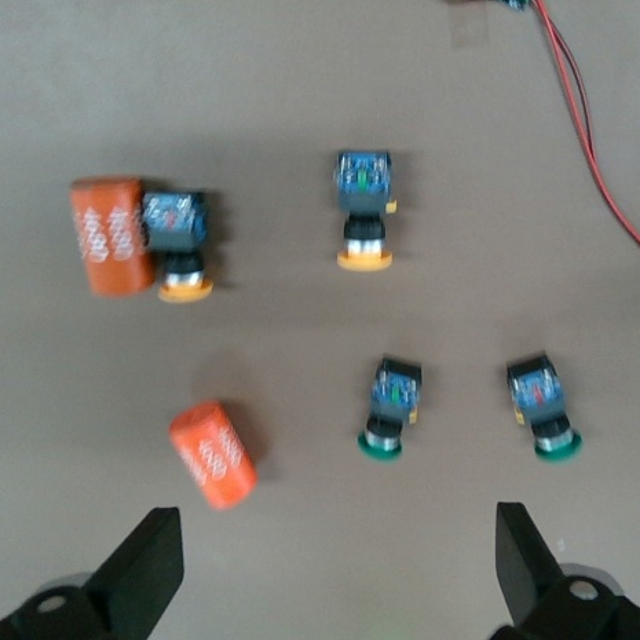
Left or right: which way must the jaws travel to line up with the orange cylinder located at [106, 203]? left
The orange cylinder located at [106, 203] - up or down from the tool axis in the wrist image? up
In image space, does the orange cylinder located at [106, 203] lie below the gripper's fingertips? no
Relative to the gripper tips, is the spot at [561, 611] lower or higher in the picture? lower
